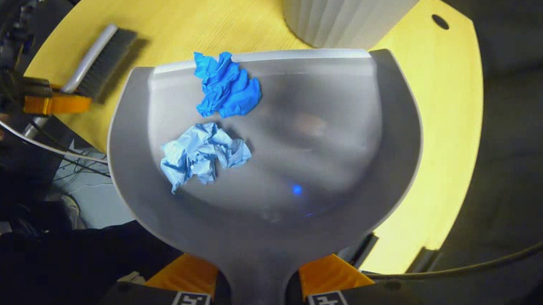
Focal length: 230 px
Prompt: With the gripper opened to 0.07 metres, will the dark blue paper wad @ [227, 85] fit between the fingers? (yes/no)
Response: Yes.

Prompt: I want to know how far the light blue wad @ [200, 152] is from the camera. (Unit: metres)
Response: 0.149

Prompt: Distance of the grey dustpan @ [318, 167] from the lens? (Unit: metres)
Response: 0.143

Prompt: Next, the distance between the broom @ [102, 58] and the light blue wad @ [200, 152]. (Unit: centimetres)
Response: 15.3

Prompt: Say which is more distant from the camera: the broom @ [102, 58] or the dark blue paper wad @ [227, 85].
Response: broom

